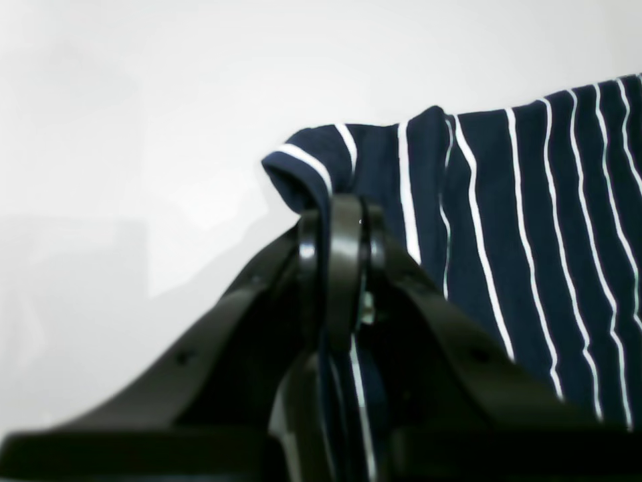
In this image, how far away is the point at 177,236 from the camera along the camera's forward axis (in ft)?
0.510

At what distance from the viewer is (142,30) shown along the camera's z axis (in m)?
0.157

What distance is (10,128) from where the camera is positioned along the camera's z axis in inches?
5.40

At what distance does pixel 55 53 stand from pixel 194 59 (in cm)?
5.2

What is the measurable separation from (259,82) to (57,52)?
79 millimetres

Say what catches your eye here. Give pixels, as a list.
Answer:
- T-shirt (568, 234)

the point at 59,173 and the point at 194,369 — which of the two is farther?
the point at 59,173

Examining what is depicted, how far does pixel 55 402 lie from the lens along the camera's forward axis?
13.6 centimetres

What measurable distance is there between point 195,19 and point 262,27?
3.1cm

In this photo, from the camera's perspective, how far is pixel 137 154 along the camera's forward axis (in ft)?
0.499

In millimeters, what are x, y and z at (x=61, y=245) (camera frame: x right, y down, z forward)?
(-98, 2, 140)

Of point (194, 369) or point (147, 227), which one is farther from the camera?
point (147, 227)

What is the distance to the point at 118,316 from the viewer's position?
146mm

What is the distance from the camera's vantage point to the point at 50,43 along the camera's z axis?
0.473 ft

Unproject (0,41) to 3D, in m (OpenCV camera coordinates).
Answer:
(-0.120, -0.075, 0.138)

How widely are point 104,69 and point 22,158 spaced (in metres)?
0.047

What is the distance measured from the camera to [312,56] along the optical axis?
7.30 inches
